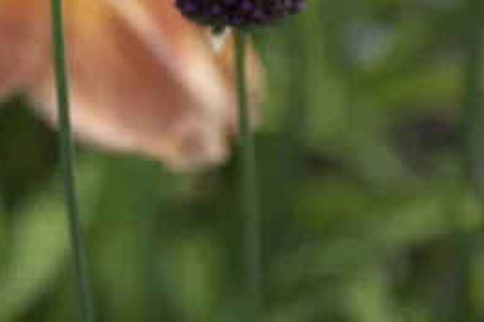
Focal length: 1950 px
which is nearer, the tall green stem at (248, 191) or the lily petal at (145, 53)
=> The tall green stem.
